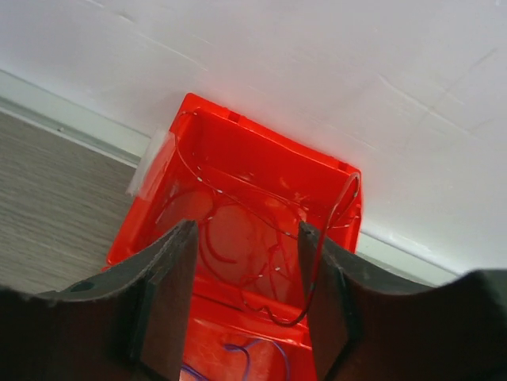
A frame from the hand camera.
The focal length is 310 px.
the red crate located at (238, 178) distance from fingertips: 13.4 cm
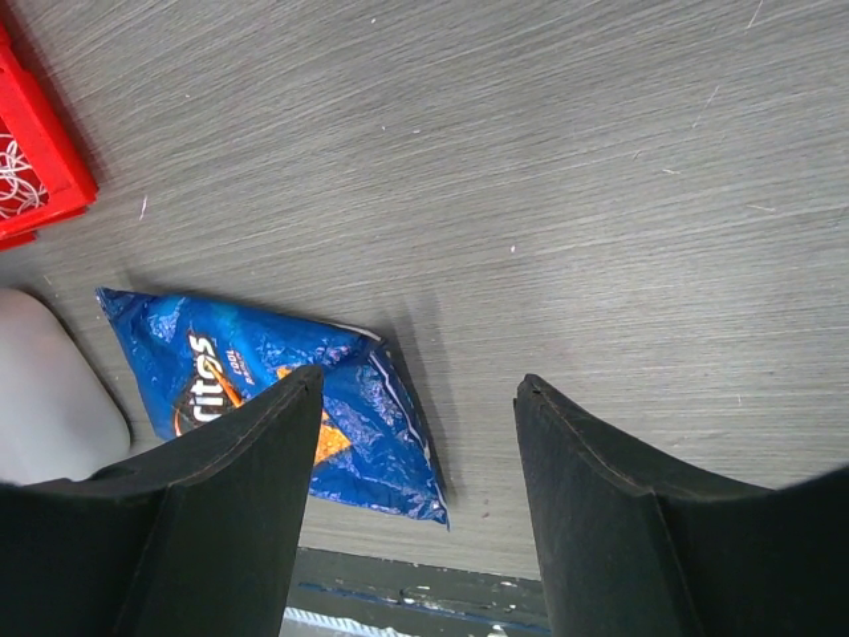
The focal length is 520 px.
the red crate located at (48, 186) distance from fingertips: 39.2 cm
